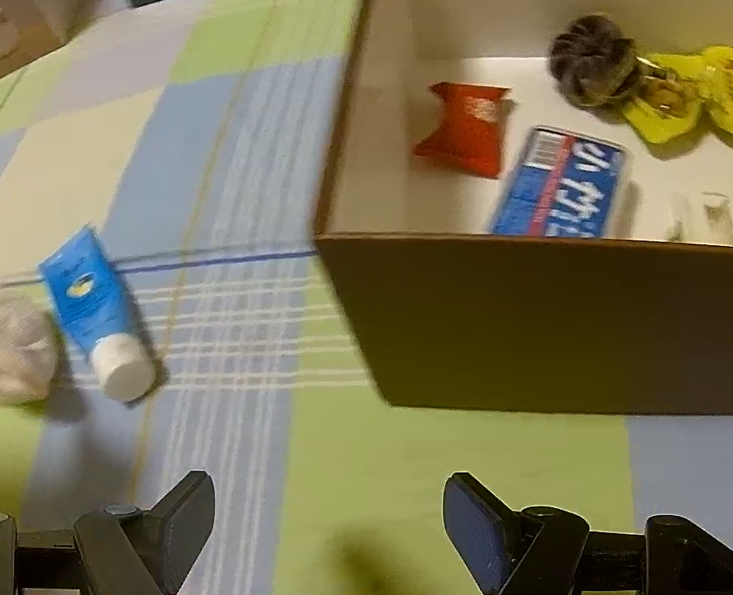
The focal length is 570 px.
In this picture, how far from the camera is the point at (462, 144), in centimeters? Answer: The camera is 30.3 cm from the point at (462, 144).
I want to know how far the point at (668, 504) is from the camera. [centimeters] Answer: Somewhere near 20.4 cm.
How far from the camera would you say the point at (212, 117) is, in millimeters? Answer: About 385 mm.
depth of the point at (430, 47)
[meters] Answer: Looks like 0.359 m.
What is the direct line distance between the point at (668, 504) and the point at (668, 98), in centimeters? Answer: roughly 22.3 cm
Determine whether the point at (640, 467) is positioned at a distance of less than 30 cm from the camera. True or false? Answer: true
